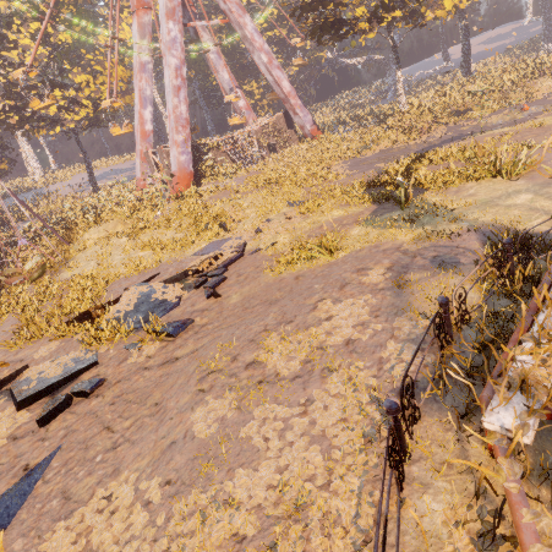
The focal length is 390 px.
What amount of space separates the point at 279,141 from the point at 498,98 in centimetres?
1954

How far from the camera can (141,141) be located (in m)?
34.6

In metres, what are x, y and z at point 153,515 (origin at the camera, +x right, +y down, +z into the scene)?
(-1.34, 2.63, 4.79)

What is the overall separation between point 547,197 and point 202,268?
9968 mm

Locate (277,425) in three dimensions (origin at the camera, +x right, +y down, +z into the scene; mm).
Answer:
(33, 1863, 5251)

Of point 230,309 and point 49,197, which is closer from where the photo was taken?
point 230,309

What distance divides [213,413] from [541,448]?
398cm

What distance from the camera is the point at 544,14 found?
51.9 m

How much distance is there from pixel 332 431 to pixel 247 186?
19746mm

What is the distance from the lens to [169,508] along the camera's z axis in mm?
4771

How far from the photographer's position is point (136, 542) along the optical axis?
454cm

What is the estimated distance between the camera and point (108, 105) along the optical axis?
30.4 m

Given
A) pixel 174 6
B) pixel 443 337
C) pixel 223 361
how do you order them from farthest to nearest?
pixel 174 6, pixel 223 361, pixel 443 337

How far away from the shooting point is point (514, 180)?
1105cm

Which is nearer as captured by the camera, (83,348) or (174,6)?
(83,348)

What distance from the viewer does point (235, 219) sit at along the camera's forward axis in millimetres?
17062

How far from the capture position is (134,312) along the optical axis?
11.0m

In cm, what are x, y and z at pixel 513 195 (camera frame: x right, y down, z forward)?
(643, -220, 1007)

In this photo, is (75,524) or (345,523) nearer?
(345,523)

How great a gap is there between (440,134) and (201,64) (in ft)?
150

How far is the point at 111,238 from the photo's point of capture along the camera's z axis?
2271cm

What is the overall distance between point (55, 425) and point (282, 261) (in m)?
6.32

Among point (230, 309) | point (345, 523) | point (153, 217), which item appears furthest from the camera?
point (153, 217)
